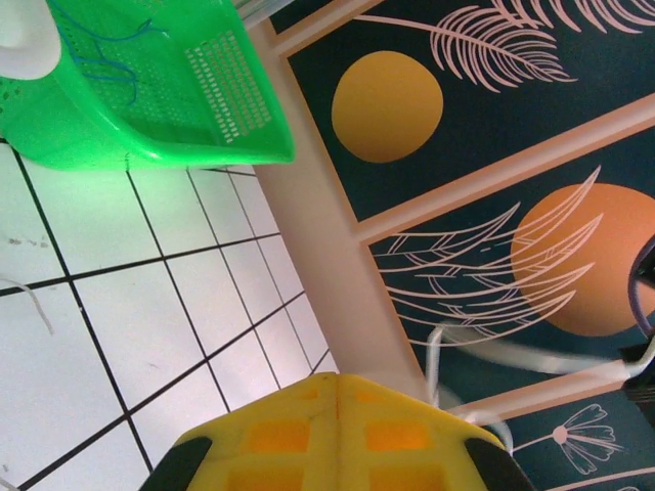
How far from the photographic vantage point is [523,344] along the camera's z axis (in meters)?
0.64

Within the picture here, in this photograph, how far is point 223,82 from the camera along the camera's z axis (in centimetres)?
54.6

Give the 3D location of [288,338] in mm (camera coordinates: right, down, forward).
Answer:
(-49, 118, 531)

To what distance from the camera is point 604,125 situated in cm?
57.9

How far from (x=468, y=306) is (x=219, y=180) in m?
0.43

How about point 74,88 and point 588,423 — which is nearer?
point 74,88

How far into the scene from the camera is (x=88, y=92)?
212 mm

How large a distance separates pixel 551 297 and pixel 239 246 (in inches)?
18.85

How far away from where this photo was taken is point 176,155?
0.27 m

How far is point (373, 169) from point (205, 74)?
293 mm

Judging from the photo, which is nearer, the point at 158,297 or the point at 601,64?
the point at 158,297

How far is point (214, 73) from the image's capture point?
0.55 m

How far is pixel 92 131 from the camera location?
0.24 meters

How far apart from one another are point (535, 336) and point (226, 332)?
491mm

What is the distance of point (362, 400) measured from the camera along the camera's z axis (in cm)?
7.8

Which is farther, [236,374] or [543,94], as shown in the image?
[543,94]

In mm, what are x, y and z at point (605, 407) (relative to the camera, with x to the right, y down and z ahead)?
(435, 249, 623)

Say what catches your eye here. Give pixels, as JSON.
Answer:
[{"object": "blurred pale wire", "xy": [512, 354]}]
